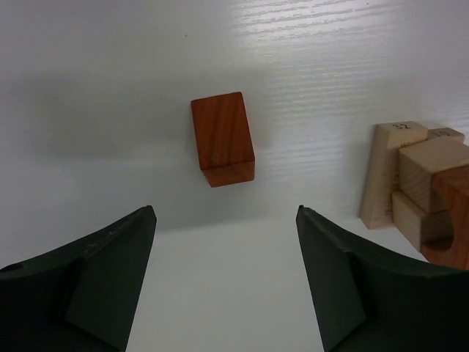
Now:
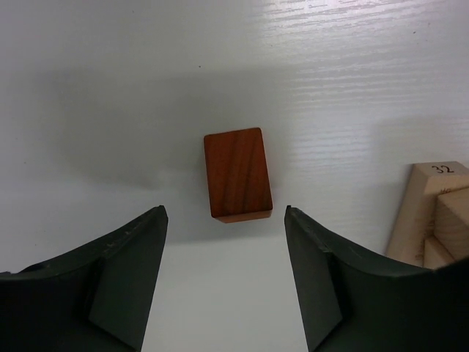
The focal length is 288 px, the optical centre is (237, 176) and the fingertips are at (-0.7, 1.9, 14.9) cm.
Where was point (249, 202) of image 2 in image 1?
[234, 155]
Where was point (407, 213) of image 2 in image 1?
[375, 170]
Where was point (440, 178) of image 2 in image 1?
[399, 133]
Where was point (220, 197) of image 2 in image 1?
[208, 151]
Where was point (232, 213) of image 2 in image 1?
[219, 165]
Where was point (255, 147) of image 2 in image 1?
[237, 108]
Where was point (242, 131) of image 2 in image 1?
[226, 95]
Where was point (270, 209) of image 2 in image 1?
[253, 160]
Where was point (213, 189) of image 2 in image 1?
[201, 144]
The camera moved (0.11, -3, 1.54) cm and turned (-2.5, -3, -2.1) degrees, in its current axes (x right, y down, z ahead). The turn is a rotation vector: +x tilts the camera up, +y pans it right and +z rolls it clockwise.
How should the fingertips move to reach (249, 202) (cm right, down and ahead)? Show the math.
Match in image 1: (234, 155)
Lens distortion: small
Without the rotation = (234, 155) rotated by (2.5, 3, 2.1) degrees = (250, 142)
Disparity in y = 142 - 202 = -60 px
Pixels from centre = 142 - 176 = -34 px
Depth = (focal length × move down - pixels from centre × move ahead) / disparity = (288 × (-3) - (-34) × 1.54) / (-60) = (-864 - (-52.36)) / (-60) = -811.64 / (-60) = 13.5 cm
Right of the camera = (x - centre x) × depth / focal length = (249 - 237) × 13.5 / 288 = 0.6 cm
Down from the camera = (y - centre y) × depth / focal length = (202 - 176) × 13.5 / 288 = 1.2 cm
Offset = (right, down, depth) - fingertips = (0.6, 1.2, 13.5) - (-0.7, 1.9, 14.9) = (1.3, -0.7, -1.4) cm
Between the fingers? maybe
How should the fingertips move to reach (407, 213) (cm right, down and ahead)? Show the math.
Match in image 1: (375, 170)
Lens distortion: small
Without the rotation = (375, 170) rotated by (2.5, 3, 2.1) degrees = (395, 163)
Disparity in y = 163 - 213 = -50 px
Pixels from centre = 163 - 176 = -13 px
Depth = (focal length × move down - pixels from centre × move ahead) / disparity = (288 × (-3) - (-13) × 1.54) / (-50) = (-864 - (-20.02)) / (-50) = -843.98 / (-50) = 16.9 cm
Right of the camera = (x - centre x) × depth / focal length = (407 - 237) × 16.9 / 288 = 10.0 cm
Down from the camera = (y - centre y) × depth / focal length = (213 - 176) × 16.9 / 288 = 2.2 cm
Offset = (right, down, depth) - fingertips = (10.0, 2.2, 16.9) - (-0.7, 1.9, 14.9) = (10.7, 0.3, 2.0) cm
Between the fingers? no
